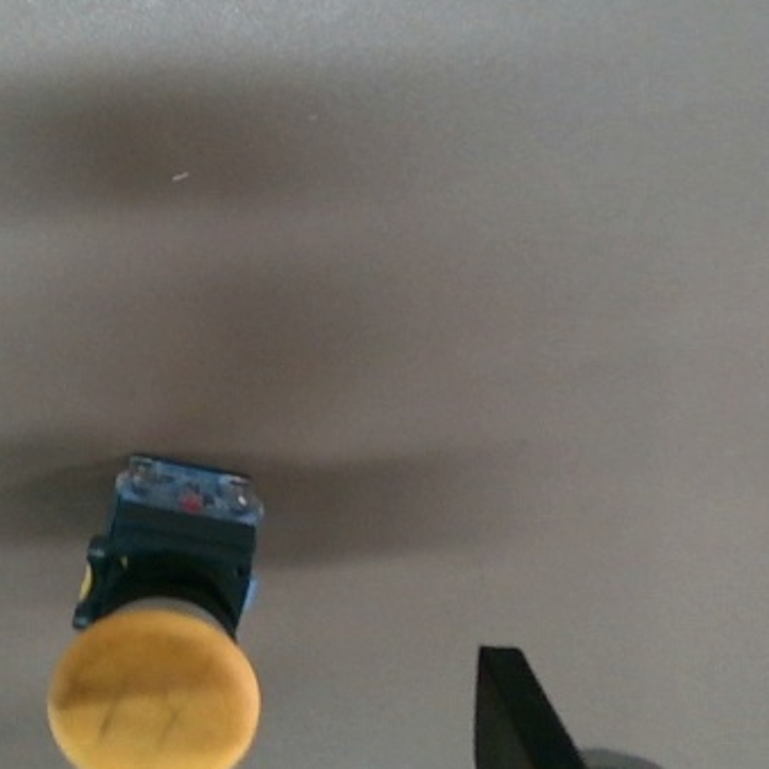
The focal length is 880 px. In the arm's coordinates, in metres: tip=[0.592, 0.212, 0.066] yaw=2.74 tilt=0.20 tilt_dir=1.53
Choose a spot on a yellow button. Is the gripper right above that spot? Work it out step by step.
Yellow button: pixel (155, 702)
Going straight down, the gripper lands at: (226, 670)
Error right in the image ≈ -0.013 m
Error up in the image ≈ -0.001 m
Image right, in the arm's axes = (cos(yaw), sin(yaw)) = (cos(2.74), sin(2.74)) = (-0.920, 0.391)
Image up, in the arm's axes = (-sin(yaw), cos(yaw)) = (-0.391, -0.920)
Move = error right * image right + error up * image up = -0.013 * (-0.920, 0.391) + (-0.001) * (-0.391, -0.920) = (0.012, -0.004) m
Target = tip + move = (0.592, 0.212) + (0.012, -0.004) = (0.604, 0.208) m
Length of the move = sqrt(0.012^2 + (-0.004)^2) = 0.013 m
Lined up (within 0.02 m)? 0.013 < 0.02, so yes
